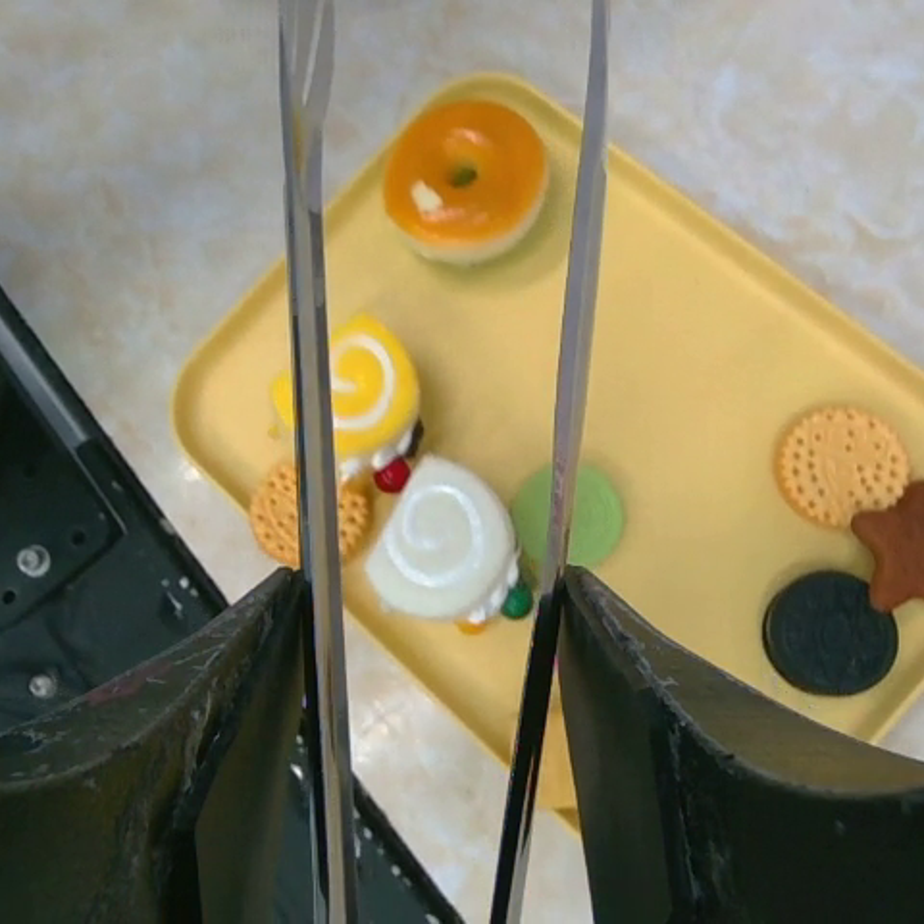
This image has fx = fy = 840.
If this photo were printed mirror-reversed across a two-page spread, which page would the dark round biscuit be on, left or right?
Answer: left
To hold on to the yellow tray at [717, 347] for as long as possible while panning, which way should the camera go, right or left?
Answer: right
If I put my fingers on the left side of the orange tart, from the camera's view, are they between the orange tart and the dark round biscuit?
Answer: no
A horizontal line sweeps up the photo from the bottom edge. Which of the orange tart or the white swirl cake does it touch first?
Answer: the white swirl cake
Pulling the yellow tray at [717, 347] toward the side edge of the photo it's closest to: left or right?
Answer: right
